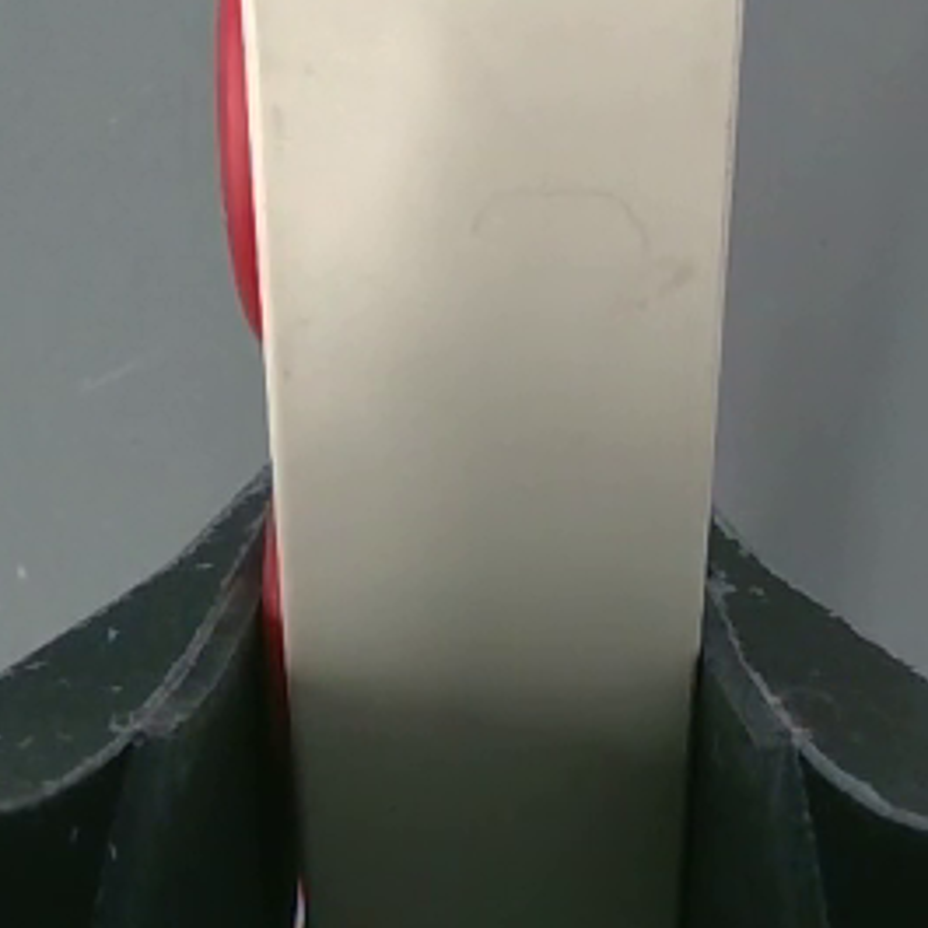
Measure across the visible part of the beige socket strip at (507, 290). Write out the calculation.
Real span ≈ 2.8 cm
Edge pixels: (264, 290), (719, 290)
Span in the image = 719 - 264 = 455 px
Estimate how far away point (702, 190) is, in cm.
8.3
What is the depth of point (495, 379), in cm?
8.6
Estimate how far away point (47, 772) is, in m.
0.068
